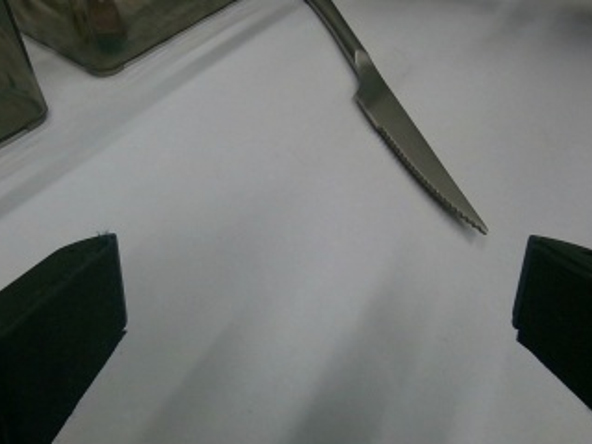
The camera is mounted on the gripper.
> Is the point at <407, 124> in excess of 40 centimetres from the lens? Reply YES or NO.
NO
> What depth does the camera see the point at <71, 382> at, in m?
approximately 0.066 metres
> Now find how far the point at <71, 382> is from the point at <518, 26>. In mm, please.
approximately 352 millimetres
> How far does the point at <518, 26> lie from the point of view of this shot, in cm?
approximately 29.8 centimetres
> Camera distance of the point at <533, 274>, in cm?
approximately 8.0 centimetres
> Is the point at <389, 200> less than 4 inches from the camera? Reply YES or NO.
NO
